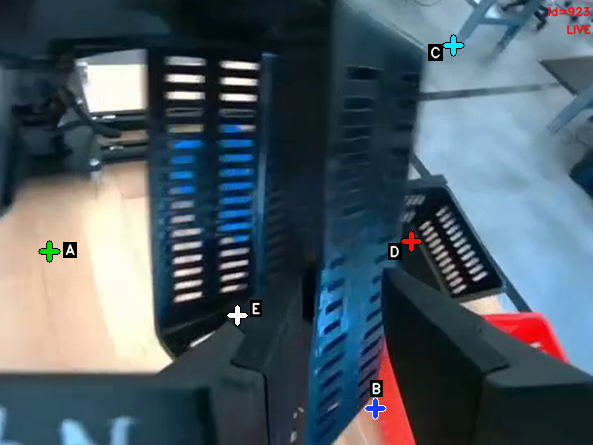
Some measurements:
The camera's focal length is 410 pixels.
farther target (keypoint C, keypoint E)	keypoint C
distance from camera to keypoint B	436 millimetres
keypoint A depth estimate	430 millimetres
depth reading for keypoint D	424 millimetres
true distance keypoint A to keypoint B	380 millimetres
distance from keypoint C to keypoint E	3076 millimetres
